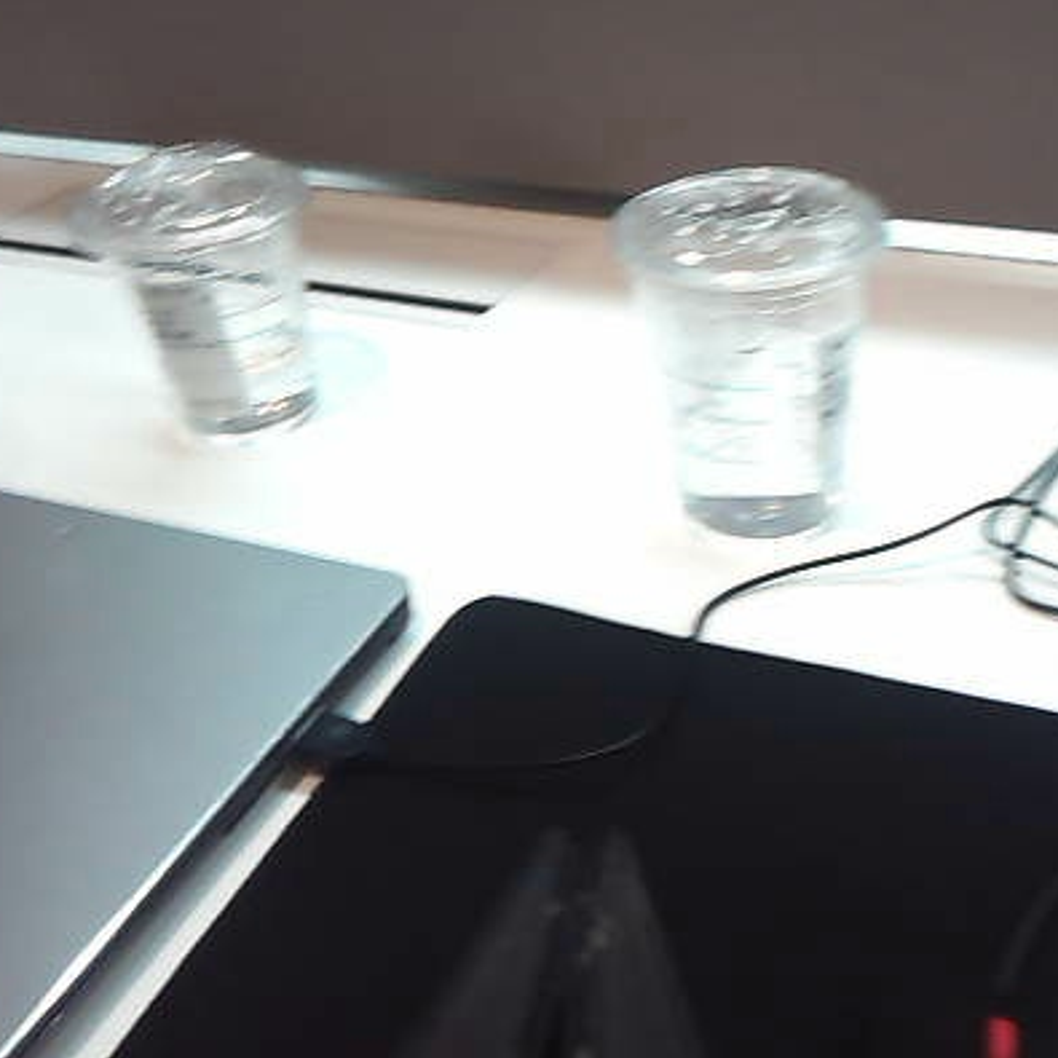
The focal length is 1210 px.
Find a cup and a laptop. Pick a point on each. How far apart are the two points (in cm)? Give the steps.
Cup: at (745, 258), depth ≈ 39.9 cm
Laptop: at (84, 684), depth ≈ 38.7 cm
Offset in the image plane ≈ 25.0 cm
Depth offset = 39.9 - 38.7 = 1.2 cm
Distance = √(offset in the image plane² + depth offset²) = √(25.0² + 1.2²) = 25.0 cm
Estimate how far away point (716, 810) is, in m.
0.349
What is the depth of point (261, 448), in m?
0.539
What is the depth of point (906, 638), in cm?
41.2
